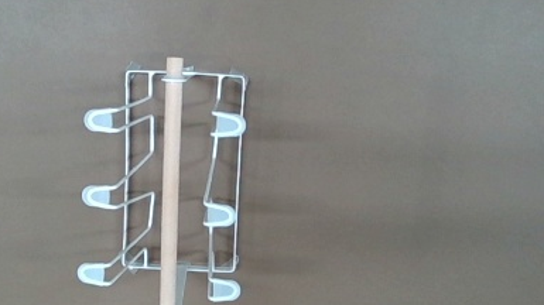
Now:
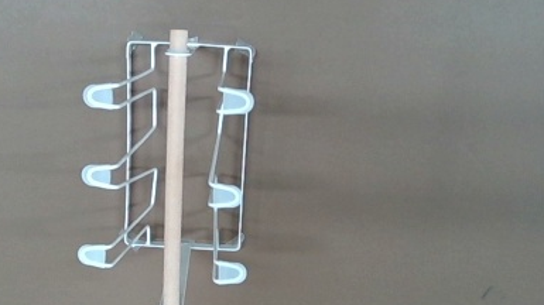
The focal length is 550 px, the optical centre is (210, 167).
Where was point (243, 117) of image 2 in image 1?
[237, 141]
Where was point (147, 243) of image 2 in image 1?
[144, 265]
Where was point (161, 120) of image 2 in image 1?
[158, 146]
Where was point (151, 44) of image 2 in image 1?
[149, 73]
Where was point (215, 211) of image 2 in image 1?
[210, 230]
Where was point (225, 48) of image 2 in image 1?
[219, 77]
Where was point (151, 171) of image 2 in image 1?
[149, 194]
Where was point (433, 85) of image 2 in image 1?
[418, 111]
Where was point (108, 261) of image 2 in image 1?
[106, 280]
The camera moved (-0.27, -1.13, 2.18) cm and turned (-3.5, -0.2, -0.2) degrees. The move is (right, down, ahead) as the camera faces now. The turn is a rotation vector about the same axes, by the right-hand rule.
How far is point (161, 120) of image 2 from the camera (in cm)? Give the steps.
Match in image 1: (158, 146)
Lens distortion: small
With the camera's turn undone = (158, 146) rotated by (3.5, 0.2, 0.2) degrees = (160, 112)
Parallax in y = 112 - 120 = -8 px, too small to triangulate
Depth by eye ≈ 60.4 cm
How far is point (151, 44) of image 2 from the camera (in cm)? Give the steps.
Match in image 1: (149, 73)
Lens distortion: small
With the camera's turn undone = (149, 73) rotated by (3.5, 0.2, 0.2) degrees = (151, 38)
Parallax in y = 38 - 44 = -6 px, too small to triangulate
Depth by eye ≈ 58.2 cm
